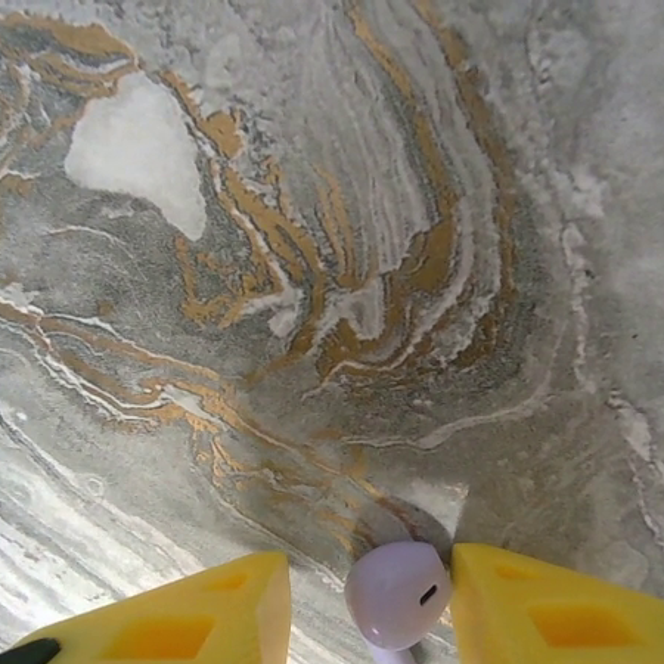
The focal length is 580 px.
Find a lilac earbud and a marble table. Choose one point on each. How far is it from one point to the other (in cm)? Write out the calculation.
Lilac earbud: at (394, 595), depth ≈ 8.6 cm
Marble table: at (334, 222), depth ≈ 7.6 cm
Gap in the image plane ≈ 5.4 cm
Depth gap = 8.6 − 7.6 = 1.0 cm
Straight-line distance = √(gap in the image plane² + depth gap²) = √(5.4² + 1.0²) = 5.5 cm
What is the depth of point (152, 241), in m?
0.082
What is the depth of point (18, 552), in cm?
11.2
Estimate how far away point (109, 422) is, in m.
0.095
